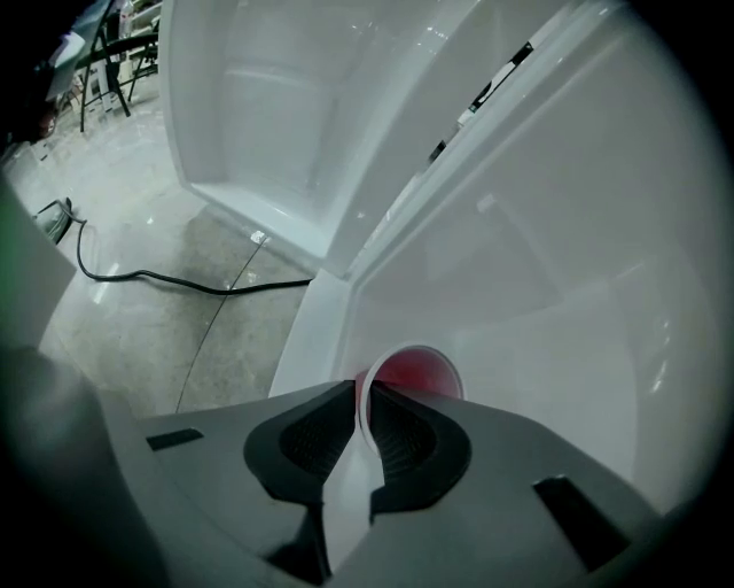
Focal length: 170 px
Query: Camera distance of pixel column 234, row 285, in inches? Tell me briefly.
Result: From the lens, pixel column 234, row 285 is about 8.7 in away.
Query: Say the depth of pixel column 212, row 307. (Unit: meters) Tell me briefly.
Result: In camera coordinates, pixel column 212, row 307 has a depth of 0.200 m.
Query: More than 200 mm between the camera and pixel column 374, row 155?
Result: no
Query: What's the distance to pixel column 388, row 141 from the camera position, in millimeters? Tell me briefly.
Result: The camera is separated from pixel column 388, row 141 by 92 mm.
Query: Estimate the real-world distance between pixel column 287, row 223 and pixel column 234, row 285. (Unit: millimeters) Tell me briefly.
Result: The real-world distance between pixel column 287, row 223 and pixel column 234, row 285 is approximately 122 mm.
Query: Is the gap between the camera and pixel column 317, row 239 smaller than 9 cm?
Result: no
